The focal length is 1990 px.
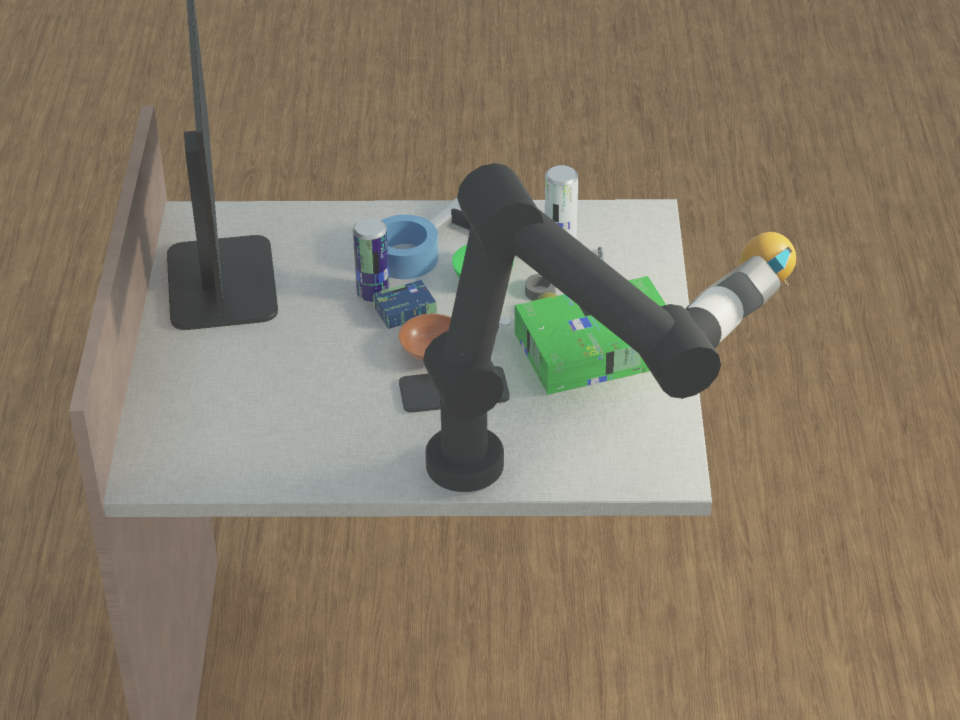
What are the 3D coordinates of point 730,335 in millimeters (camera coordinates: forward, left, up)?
(4499, -566, 55)

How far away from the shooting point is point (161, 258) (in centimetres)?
326.2

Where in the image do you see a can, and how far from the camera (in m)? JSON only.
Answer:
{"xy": [562, 197], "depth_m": 3.200}

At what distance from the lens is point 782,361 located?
443.0cm

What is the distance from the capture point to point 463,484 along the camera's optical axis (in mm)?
2831

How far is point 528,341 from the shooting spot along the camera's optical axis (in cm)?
304.0

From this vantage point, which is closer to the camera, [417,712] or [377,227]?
[377,227]

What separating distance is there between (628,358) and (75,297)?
1996 millimetres

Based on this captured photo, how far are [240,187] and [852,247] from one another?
150.3cm

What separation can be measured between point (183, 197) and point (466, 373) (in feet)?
7.736

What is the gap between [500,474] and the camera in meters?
2.865

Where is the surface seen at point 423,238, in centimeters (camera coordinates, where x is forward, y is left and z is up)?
(325.8, 9.2, 19.9)

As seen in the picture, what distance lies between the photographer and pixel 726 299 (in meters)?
2.693

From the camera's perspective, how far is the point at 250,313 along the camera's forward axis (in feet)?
10.295

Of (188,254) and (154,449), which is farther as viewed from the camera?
(188,254)

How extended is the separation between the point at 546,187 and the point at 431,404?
1.483 feet

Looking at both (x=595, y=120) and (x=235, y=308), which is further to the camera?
(x=595, y=120)

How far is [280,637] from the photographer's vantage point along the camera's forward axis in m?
3.835
